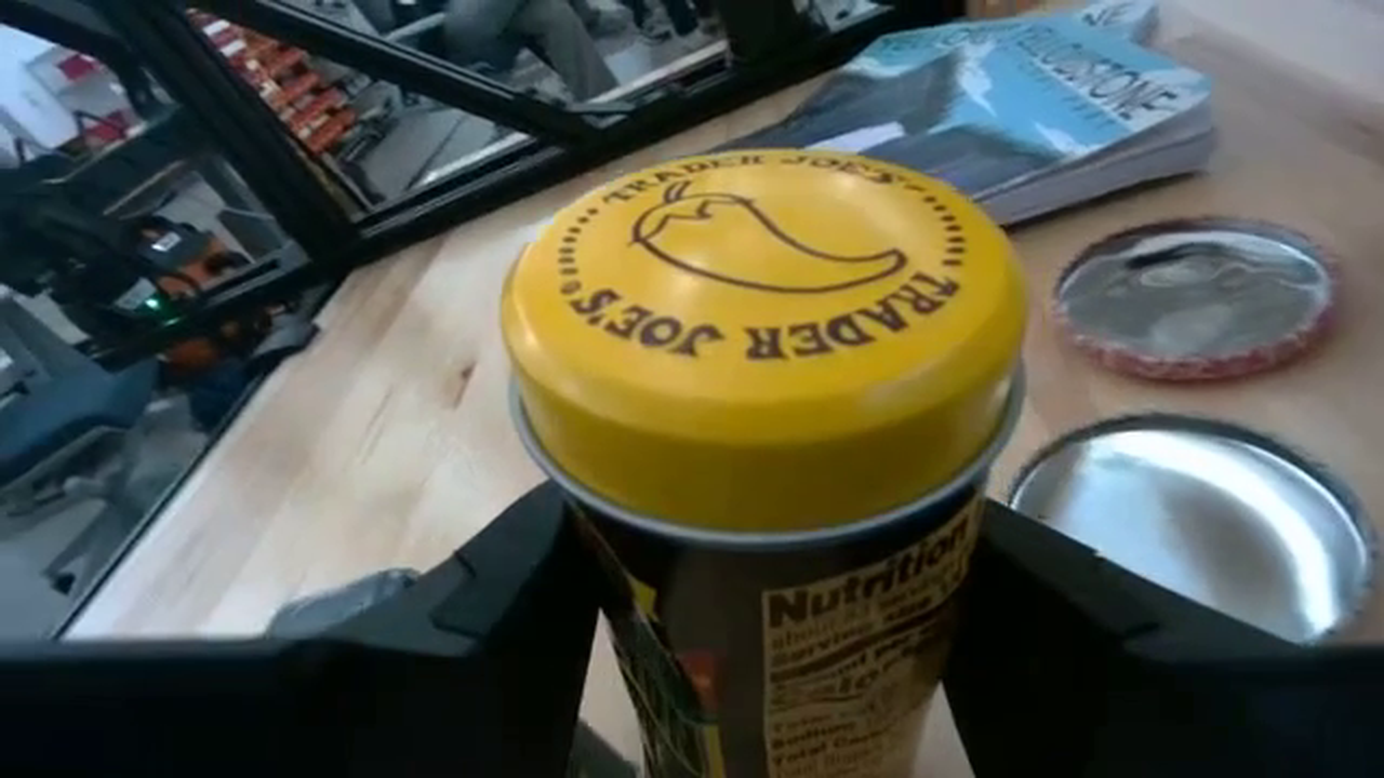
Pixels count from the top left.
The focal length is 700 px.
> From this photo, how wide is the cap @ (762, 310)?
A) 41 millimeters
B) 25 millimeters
A) 41 millimeters
